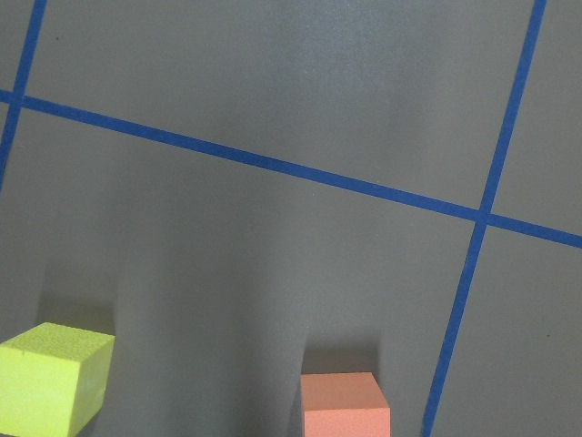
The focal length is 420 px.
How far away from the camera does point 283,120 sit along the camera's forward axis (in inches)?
13.67

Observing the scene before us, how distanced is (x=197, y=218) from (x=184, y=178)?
0.035m

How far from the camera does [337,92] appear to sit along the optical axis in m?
0.347

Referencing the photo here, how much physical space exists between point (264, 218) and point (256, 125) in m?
0.077

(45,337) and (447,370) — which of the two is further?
(447,370)

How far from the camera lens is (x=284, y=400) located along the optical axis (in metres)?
0.355

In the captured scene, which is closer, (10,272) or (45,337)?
(45,337)

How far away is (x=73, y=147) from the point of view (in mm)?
347

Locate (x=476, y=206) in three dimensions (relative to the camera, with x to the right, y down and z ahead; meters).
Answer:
(0.154, -0.009, 0.350)

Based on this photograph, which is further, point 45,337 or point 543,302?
point 543,302

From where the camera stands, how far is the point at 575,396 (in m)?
0.356

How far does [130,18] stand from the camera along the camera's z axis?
34.4 centimetres

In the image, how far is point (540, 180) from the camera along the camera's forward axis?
35.0cm

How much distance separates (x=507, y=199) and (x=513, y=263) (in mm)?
54

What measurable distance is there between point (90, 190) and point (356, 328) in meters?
0.250

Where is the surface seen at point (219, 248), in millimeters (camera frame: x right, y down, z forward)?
(-60, 26, 350)

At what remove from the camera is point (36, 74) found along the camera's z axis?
1.131 feet

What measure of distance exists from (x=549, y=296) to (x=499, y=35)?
222mm

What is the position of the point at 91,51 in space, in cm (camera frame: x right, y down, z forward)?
(-16.4, -13.6, 34.4)

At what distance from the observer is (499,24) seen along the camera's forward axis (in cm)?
34.5

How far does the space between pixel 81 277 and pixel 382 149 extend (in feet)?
0.894
